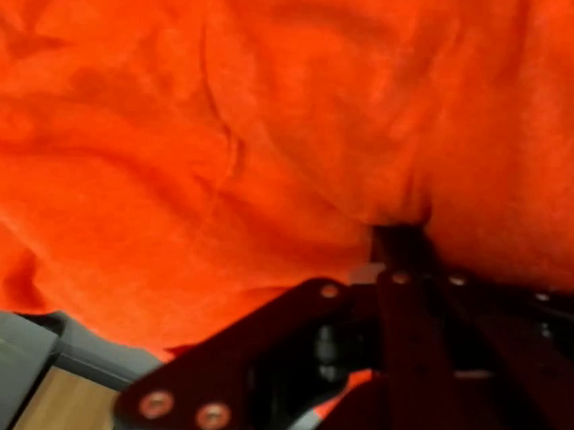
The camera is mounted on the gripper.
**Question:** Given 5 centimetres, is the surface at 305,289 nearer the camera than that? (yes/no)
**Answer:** no

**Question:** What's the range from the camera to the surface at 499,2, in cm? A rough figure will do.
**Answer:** 12

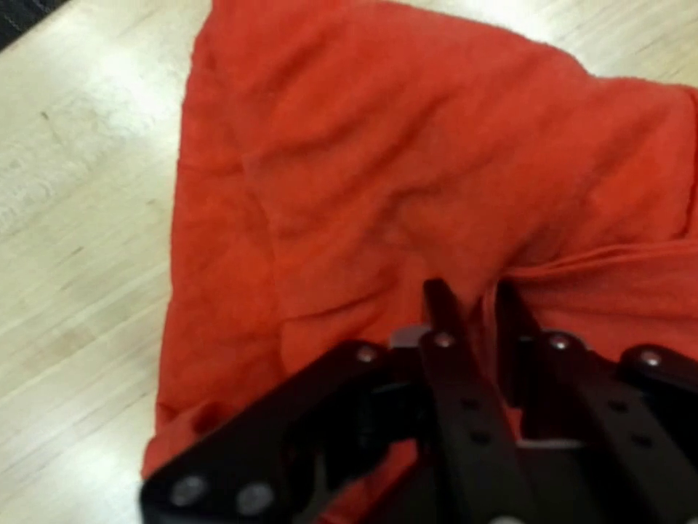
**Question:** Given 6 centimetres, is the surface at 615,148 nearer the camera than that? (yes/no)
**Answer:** no

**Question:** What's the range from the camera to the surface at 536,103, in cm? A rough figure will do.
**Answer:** 14

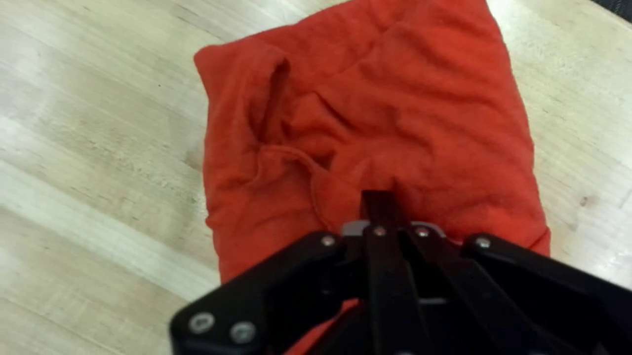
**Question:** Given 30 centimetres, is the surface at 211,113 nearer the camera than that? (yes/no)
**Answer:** yes

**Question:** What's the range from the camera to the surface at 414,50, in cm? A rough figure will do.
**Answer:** 19

